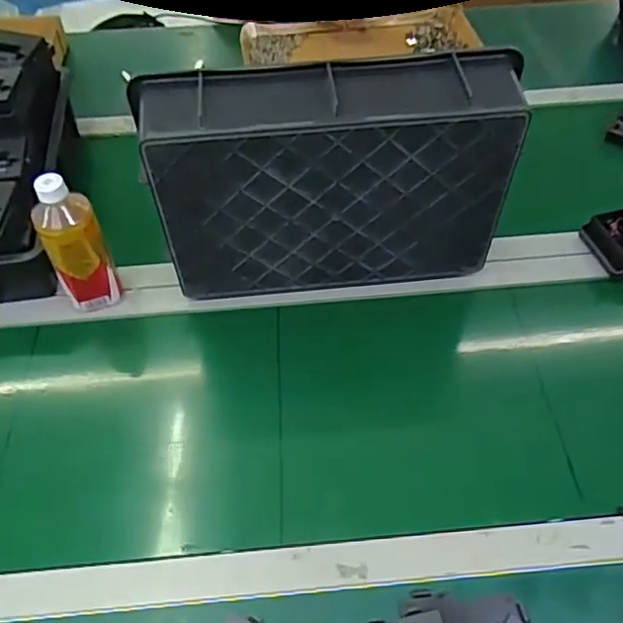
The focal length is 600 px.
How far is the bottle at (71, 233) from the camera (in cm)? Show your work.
Opposite edges: (44, 173), (102, 307)
Real span ≈ 17.2 cm
Span in pixels = √((102 − 44)² + (307 − 173)²) = 146 px
Distance = focal length × real span ÷ span in pixels = 600 × 17.2 ÷ 146 = 70.7 cm
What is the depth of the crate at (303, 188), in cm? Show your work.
Opposite edges: (139, 155), (527, 127)
Real span ≈ 45.0 cm
Span in pixels = √((527 − 139)² + (155 − 127)²) = 389 px
Distance = focal length × real span ÷ span in pixels = 600 × 45.0 ÷ 389 = 69.4 cm
